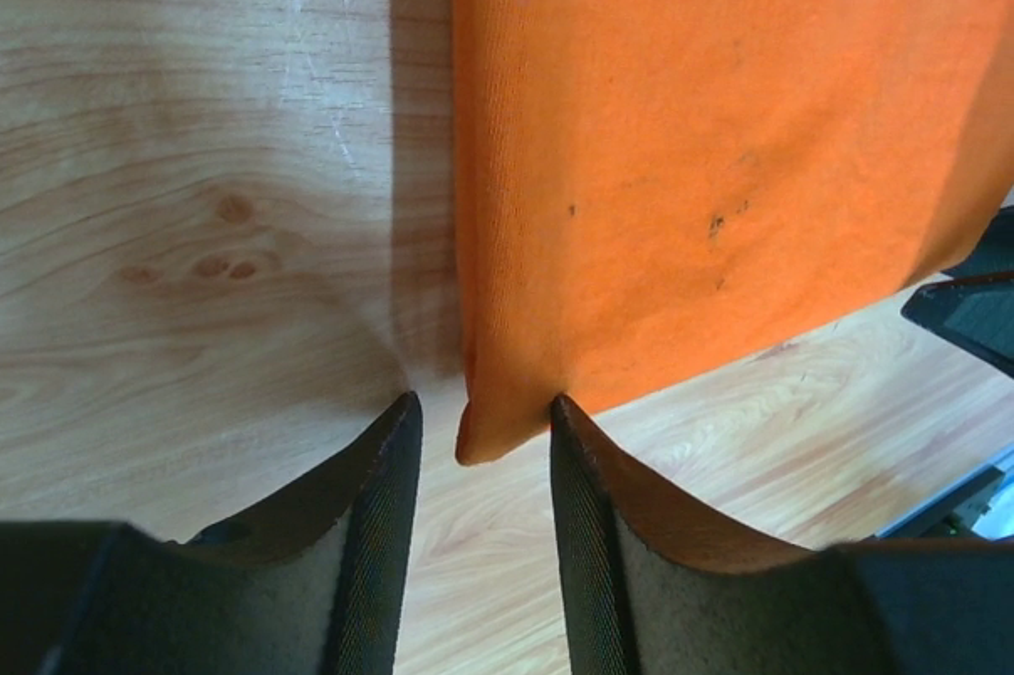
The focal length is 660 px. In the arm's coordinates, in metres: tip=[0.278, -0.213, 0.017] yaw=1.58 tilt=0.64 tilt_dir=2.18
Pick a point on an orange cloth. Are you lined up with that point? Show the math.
Orange cloth: at (736, 128)
Where the gripper would land if lowered straight down: (483, 417)
Gap right in the picture ≈ 0.061 m
Gap up in the picture ≈ 0.059 m
Picture right, in the arm's axes = (cos(yaw), sin(yaw)) = (cos(1.58), sin(1.58)) = (-0.009, 1.000)
Picture up, in the arm's axes = (-sin(yaw), cos(yaw)) = (-1.000, -0.009)
Move = gap right × picture right + gap up × picture up = 0.061 × (-0.009, 1.000) + 0.059 × (-1.000, -0.009) = (-0.060, 0.060) m
New position = tip + move = (0.278, -0.213) + (-0.060, 0.060) = (0.218, -0.153) m
Distance to move = √((-0.060)² + 0.060²) = 0.085 m
Lined up (within 0.02 m)? 0.085 ≥ 0.02, so no
